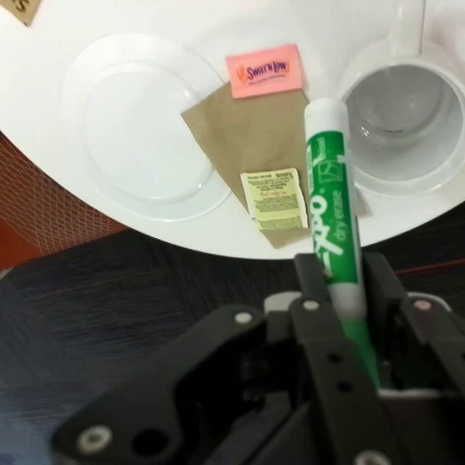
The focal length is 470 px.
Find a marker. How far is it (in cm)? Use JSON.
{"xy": [332, 196], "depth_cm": 17.2}
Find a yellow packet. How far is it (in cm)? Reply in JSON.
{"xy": [275, 201], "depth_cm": 45.7}
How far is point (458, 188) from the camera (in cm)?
41.7
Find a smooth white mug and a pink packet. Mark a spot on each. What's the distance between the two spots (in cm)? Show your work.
Smooth white mug: at (413, 118), depth ≈ 37.6 cm
Pink packet: at (266, 70), depth ≈ 39.5 cm
Difference across the image ≈ 12.4 cm
Depth difference = 39.5 - 37.6 = 1.9 cm
Straight-line distance = √(difference across the image² + depth difference²) = √(12.4² + 1.9²) = 12.5 cm
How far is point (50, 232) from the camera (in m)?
0.929
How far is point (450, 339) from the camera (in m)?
0.105
